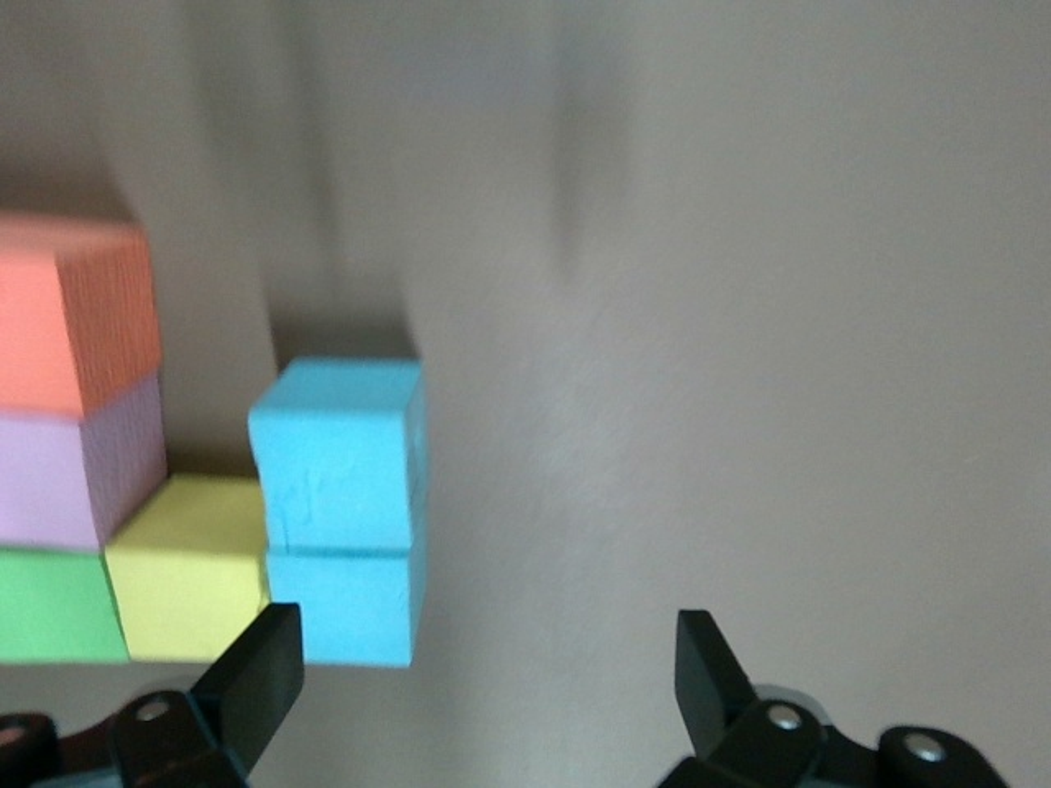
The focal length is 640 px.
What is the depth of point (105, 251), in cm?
23.6
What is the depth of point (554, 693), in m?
0.37
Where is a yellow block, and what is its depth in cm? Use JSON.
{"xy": [188, 575], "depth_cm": 25.9}
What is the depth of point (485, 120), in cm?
24.9
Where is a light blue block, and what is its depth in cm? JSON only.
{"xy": [337, 430], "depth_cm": 23.3}
